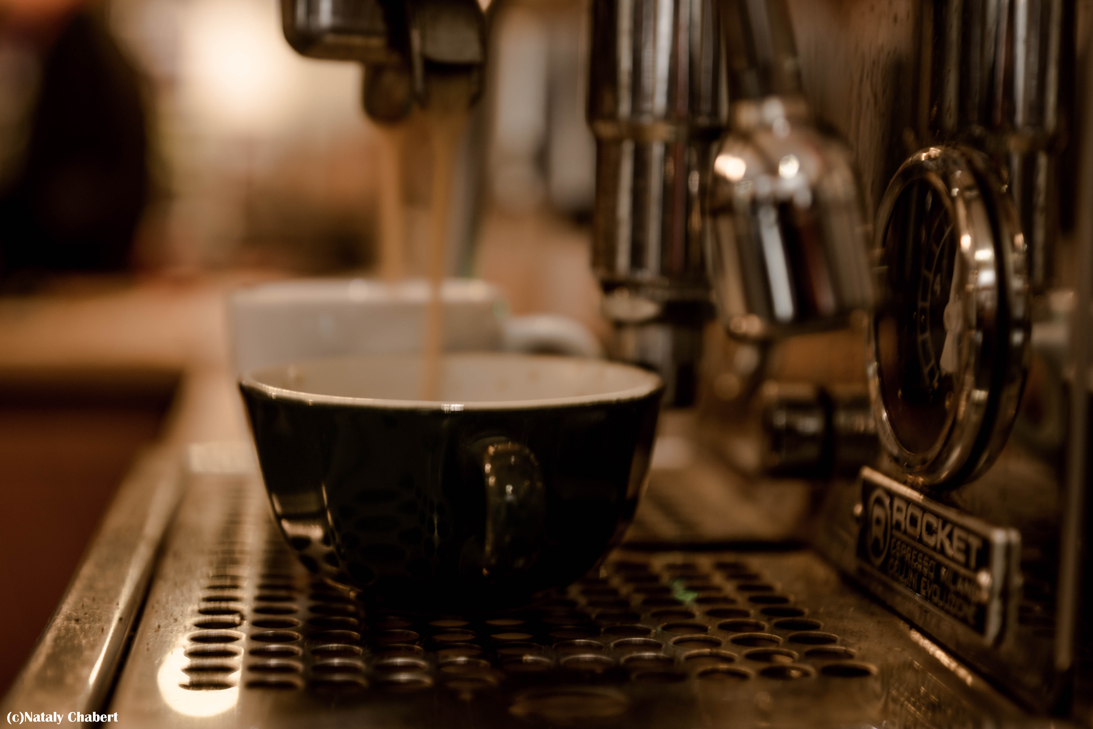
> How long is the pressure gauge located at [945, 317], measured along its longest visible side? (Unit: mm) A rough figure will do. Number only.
70
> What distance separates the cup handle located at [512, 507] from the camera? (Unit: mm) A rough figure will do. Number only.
335
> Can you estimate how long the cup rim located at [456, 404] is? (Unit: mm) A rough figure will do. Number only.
92
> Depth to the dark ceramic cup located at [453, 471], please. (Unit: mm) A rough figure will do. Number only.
347
